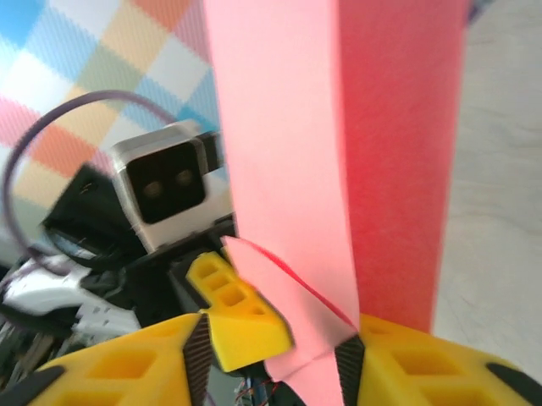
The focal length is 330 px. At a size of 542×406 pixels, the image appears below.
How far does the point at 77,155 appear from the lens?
2.051ft

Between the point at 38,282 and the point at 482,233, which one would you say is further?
the point at 482,233

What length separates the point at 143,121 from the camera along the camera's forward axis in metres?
0.63

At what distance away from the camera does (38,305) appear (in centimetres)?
41.3

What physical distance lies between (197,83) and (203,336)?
2.001 feet

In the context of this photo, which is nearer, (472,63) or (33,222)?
(472,63)

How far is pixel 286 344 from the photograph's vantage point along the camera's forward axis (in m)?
0.14

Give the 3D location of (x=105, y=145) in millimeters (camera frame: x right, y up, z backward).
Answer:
(-307, 111, -629)

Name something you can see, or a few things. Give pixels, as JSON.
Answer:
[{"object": "paper", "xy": [338, 127]}]

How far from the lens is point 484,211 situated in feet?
1.40

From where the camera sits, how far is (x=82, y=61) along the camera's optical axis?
56.0 centimetres

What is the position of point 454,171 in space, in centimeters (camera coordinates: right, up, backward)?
(27.9, 4.9, -49.2)

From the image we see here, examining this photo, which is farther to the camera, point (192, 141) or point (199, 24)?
point (199, 24)

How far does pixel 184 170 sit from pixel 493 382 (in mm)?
159

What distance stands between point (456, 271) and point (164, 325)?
1.404ft

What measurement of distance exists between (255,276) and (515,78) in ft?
1.81

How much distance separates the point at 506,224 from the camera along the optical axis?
1.302ft

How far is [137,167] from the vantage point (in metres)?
0.17
